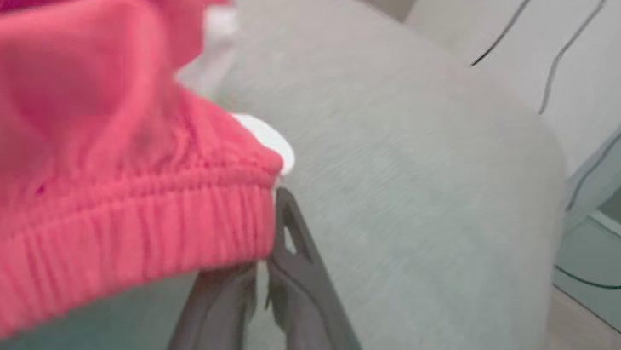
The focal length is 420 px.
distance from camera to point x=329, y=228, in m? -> 0.195 m
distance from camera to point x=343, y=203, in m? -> 0.211 m
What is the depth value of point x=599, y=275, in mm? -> 968 mm
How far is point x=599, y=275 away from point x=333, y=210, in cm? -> 100.0 cm
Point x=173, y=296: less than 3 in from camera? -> No
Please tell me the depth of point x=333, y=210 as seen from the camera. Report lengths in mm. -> 204 mm
